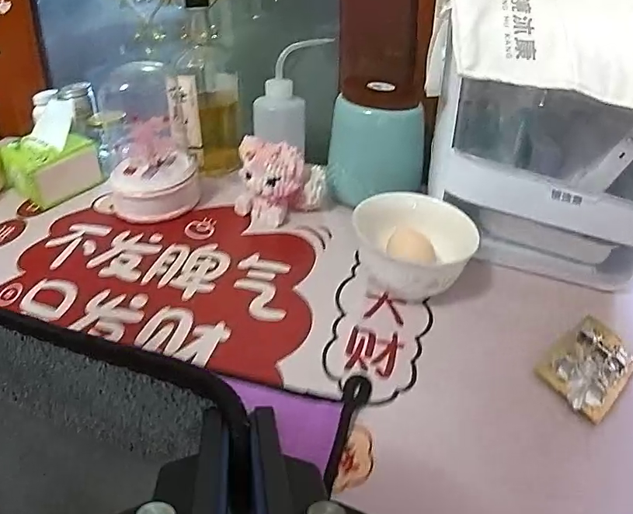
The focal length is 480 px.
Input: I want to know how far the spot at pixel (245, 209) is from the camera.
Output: 20.6 in
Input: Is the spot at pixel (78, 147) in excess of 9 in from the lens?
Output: yes
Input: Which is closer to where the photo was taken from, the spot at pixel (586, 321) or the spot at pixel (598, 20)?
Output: the spot at pixel (598, 20)
